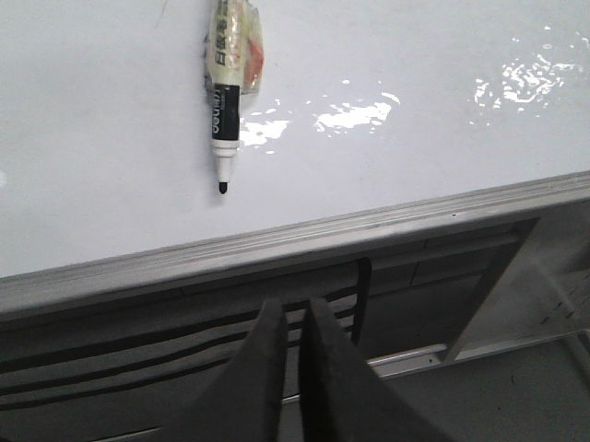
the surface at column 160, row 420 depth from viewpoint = 0.54 metres.
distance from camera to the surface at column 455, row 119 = 0.27 metres.
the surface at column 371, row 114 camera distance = 0.26 metres.
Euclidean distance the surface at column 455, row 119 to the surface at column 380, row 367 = 0.45 metres.
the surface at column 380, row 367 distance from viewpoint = 0.63 metres.
